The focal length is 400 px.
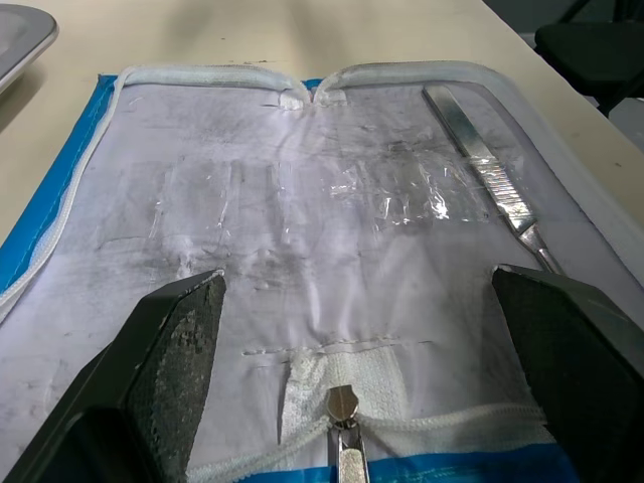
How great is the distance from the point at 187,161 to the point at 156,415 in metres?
0.09

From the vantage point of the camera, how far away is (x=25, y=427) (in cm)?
8.0

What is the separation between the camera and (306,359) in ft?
0.30

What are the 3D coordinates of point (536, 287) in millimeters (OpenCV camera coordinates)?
(43, 9, 79)

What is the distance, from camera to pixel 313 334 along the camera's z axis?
95 mm

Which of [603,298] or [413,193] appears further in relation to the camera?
[413,193]

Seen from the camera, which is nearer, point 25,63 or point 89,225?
point 89,225

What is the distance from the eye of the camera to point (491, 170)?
13.0cm

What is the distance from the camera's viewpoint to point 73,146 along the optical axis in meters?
0.14

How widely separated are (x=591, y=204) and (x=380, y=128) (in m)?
0.07

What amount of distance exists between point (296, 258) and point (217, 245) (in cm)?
2.3

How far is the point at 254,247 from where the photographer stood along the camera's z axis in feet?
0.36

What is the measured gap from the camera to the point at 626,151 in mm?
138

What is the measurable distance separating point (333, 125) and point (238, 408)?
0.10 metres

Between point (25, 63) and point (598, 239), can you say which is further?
point (25, 63)

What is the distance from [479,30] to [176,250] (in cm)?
20.8

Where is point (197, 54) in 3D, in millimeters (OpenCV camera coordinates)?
(-63, -95, 199)

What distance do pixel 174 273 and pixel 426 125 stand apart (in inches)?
4.00

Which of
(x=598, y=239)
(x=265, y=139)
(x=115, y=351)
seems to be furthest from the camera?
(x=265, y=139)

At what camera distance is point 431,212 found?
0.380ft

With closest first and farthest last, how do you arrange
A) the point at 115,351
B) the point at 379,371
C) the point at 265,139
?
the point at 115,351 → the point at 379,371 → the point at 265,139

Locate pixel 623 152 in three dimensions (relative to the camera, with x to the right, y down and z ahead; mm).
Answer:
(105, -31, 137)

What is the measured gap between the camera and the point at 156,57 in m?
0.20
